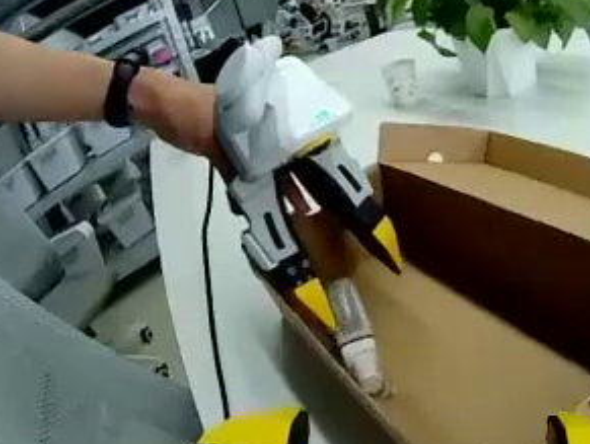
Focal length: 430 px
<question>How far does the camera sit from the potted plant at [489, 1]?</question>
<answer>That's 54.8cm.</answer>
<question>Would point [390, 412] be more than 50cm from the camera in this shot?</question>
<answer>No</answer>
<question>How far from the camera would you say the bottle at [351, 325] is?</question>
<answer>The bottle at [351, 325] sits about 31.3cm away.</answer>
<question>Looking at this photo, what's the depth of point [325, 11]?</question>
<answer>Maybe 533.3cm.</answer>
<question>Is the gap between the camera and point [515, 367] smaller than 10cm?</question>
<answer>No</answer>
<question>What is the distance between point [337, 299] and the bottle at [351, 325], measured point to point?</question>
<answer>I'd say 2.5cm.</answer>
